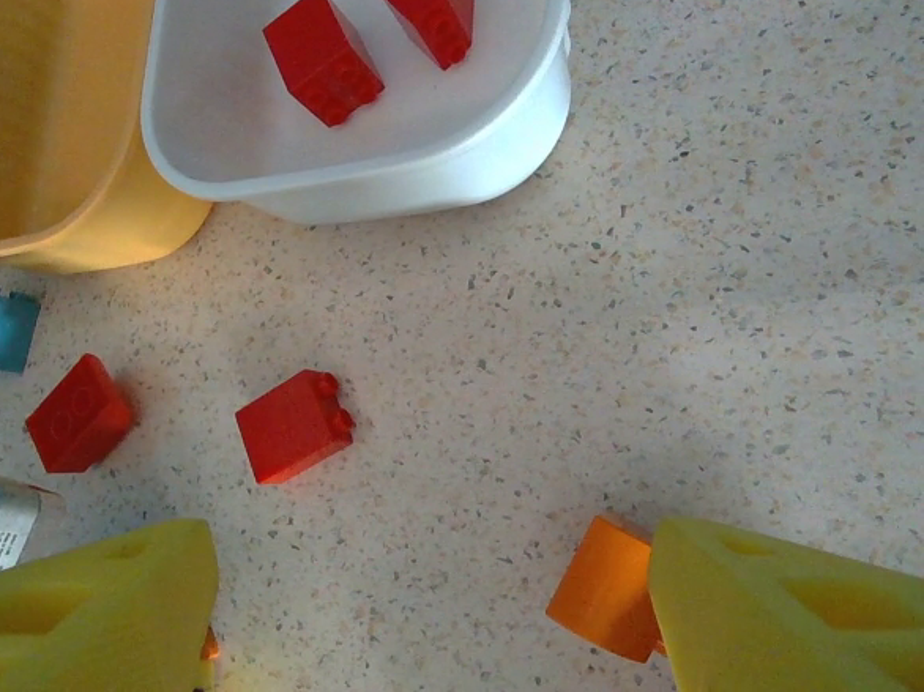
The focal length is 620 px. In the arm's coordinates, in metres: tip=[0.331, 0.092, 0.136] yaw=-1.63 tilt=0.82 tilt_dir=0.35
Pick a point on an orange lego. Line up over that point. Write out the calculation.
Orange lego: pixel (603, 598)
Spot straight below the gripper: (579, 516)
Error right in the image ~ 0.010 m
Error up in the image ~ -0.020 m
Image right, in the arm's axes = (cos(yaw), sin(yaw)) = (cos(-1.63), sin(-1.63)) = (-0.059, -0.998)
Image up, in the arm's axes = (-sin(yaw), cos(yaw)) = (0.998, -0.059)
Move = error right * image right + error up * image up = 0.010 * (-0.059, -0.998) + (-0.020) * (0.998, -0.059) = (-0.021, -0.009) m
New position = tip + move = (0.331, 0.092) + (-0.021, -0.009) = (0.310, 0.083) m
Length of the move = sqrt((-0.021)**2 + (-0.009)**2) = 0.023 m
Lined up already (within 0.02 m)? 0.023 >= 0.02, so no
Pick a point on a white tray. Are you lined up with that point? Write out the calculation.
White tray: pixel (448, 139)
Spot straight below the gripper: (579, 516)
Error right in the image ~ -0.016 m
Error up in the image ~ 0.105 m
Image right, in the arm's axes = (cos(yaw), sin(yaw)) = (cos(-1.63), sin(-1.63)) = (-0.059, -0.998)
Image up, in the arm's axes = (-sin(yaw), cos(yaw)) = (0.998, -0.059)
Move = error right * image right + error up * image up = -0.016 * (-0.059, -0.998) + 0.105 * (0.998, -0.059) = (0.106, 0.010) m
New position = tip + move = (0.331, 0.092) + (0.106, 0.010) = (0.437, 0.102) m
Length of the move = sqrt(0.106**2 + 0.010**2) = 0.106 m
Lined up (within 0.02 m)? 0.106 >= 0.02, so no
